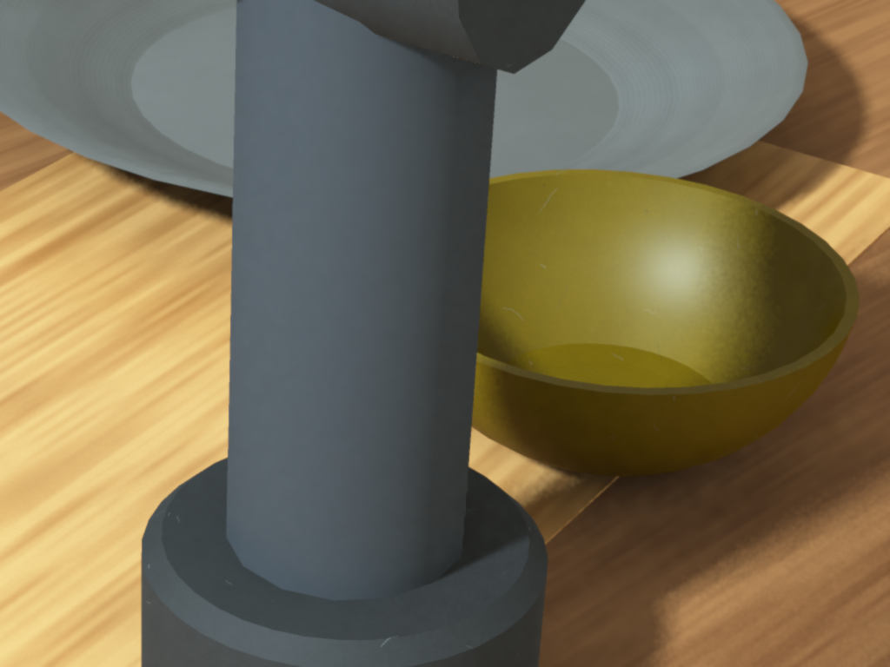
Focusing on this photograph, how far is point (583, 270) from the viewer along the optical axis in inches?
26.05

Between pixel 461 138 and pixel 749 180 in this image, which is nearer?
pixel 461 138

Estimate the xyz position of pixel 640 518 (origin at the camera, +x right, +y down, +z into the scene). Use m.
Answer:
(0.044, 0.042, 0.596)

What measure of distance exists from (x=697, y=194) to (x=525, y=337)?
0.056 metres

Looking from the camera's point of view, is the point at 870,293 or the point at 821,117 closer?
the point at 870,293

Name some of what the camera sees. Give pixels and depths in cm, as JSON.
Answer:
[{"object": "bowl", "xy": [647, 320], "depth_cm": 65.8}]

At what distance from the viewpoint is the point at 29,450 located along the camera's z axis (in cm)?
60.5

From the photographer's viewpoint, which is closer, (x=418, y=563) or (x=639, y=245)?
(x=418, y=563)

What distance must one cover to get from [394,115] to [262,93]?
0.024 m

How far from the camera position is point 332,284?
0.466 meters

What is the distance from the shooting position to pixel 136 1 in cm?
82.4

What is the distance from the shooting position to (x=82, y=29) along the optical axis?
80.0cm

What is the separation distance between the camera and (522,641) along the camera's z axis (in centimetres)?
50.8

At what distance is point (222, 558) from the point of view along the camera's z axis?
509mm

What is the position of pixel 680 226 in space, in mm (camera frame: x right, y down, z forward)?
(59, -27, 659)

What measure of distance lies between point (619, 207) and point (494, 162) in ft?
0.301

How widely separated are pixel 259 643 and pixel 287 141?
9.7cm

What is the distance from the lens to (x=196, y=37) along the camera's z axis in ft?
2.672
